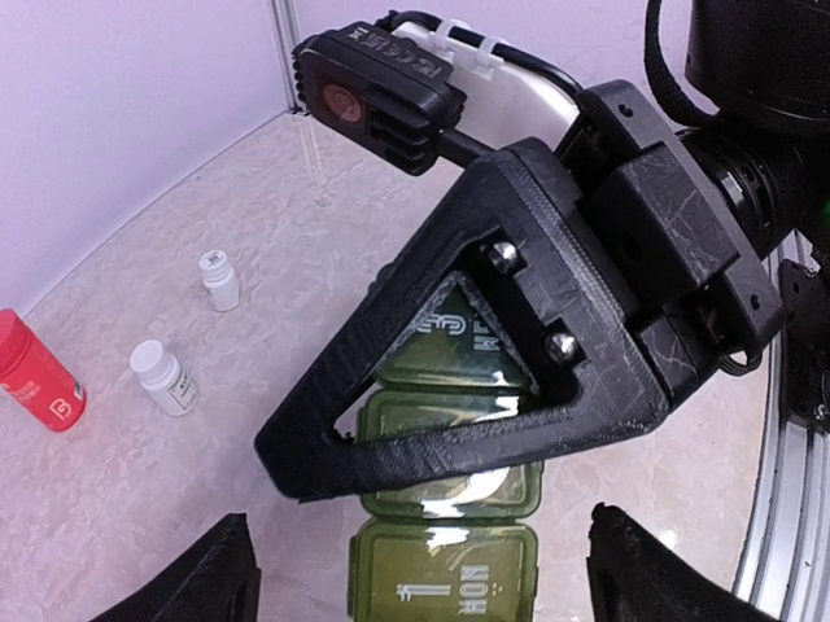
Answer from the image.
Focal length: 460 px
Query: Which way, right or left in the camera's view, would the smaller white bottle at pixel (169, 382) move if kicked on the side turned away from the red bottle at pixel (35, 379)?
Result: left
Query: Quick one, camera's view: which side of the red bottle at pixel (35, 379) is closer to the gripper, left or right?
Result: right
